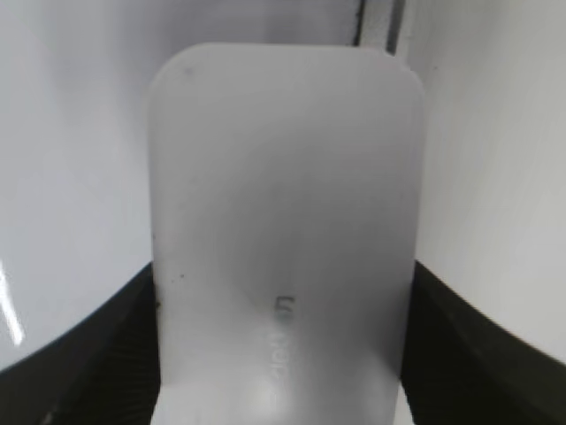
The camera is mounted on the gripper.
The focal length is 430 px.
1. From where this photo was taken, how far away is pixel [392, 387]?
10.5 cm
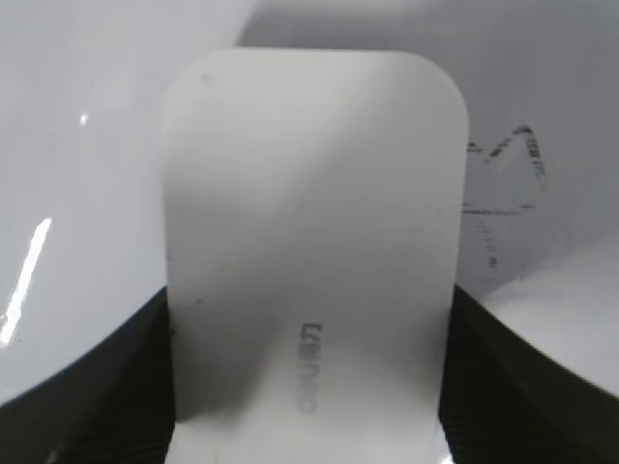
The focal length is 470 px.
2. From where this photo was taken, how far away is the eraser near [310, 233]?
9.5 cm
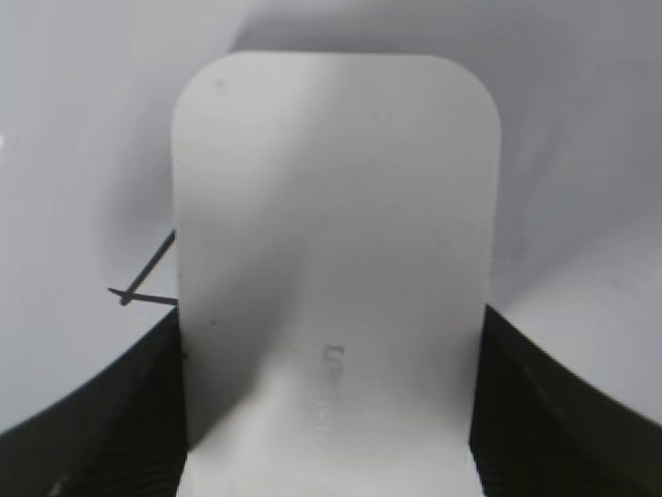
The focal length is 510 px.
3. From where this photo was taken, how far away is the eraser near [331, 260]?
9.2 cm
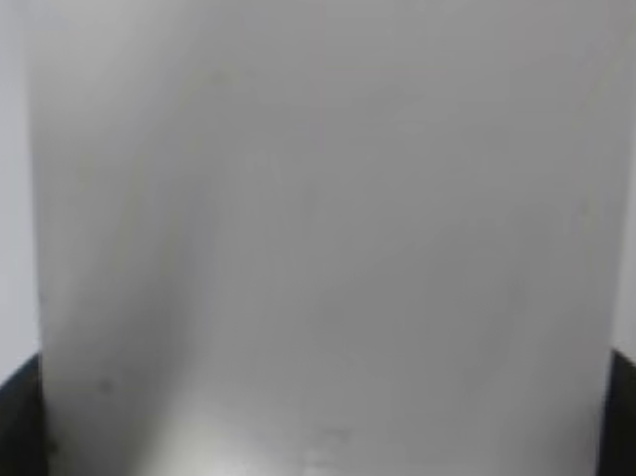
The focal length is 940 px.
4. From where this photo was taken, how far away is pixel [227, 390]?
9.8 cm
